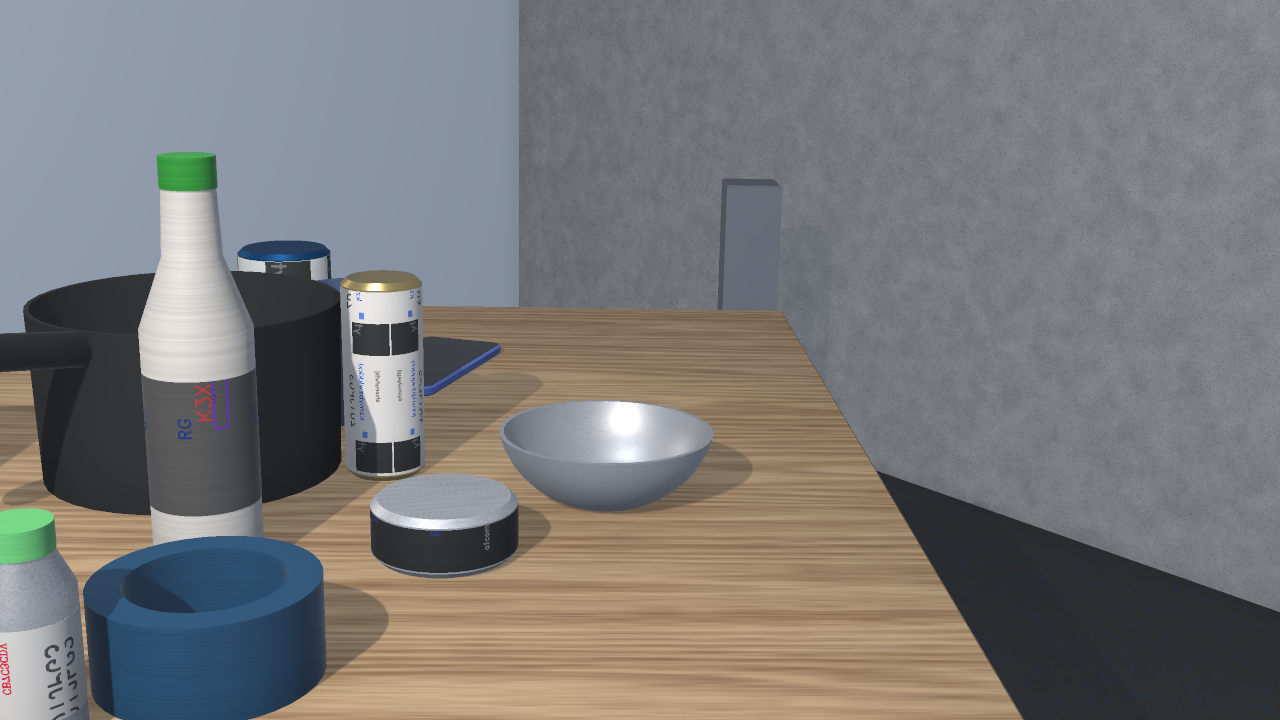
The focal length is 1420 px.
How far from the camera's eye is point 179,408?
75.2cm

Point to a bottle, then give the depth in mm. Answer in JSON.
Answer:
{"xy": [198, 369], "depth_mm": 748}

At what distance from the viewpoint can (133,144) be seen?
404.8 centimetres

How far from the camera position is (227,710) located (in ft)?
2.072

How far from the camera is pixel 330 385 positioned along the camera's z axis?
939mm

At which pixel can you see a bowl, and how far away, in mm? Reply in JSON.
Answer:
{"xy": [605, 443], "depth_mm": 976}

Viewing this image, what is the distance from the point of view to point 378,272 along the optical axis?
94.7 centimetres

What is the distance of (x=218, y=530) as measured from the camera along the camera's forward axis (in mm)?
773

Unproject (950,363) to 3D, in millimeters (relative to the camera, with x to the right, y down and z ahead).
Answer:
(781, 9, 3575)

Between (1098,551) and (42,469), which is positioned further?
(1098,551)

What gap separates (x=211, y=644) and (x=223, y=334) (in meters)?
0.192

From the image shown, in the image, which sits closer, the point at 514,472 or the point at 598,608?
the point at 598,608

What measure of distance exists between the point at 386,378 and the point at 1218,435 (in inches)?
100.19

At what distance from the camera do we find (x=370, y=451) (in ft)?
3.074

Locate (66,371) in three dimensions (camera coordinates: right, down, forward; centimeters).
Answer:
(-34.9, 0.7, 86.4)

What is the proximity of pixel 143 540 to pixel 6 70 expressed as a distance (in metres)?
3.385

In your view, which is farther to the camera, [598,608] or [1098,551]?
[1098,551]

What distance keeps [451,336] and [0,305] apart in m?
3.020

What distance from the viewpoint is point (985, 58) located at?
336.1 cm
